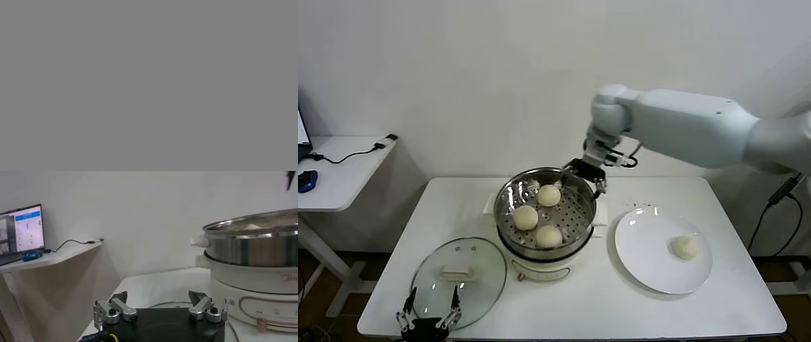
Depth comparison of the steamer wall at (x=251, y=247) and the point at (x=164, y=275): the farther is the point at (x=164, y=275).
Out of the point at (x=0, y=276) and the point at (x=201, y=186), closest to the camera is the point at (x=201, y=186).
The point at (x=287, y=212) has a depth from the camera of 0.439m.
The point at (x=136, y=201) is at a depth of 0.726m.
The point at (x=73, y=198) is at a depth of 0.771m.
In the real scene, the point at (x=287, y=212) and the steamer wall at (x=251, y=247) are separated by 0.280m, point to point.
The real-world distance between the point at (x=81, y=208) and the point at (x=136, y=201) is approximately 0.289m.
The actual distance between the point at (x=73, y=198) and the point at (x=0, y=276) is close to 0.561m.
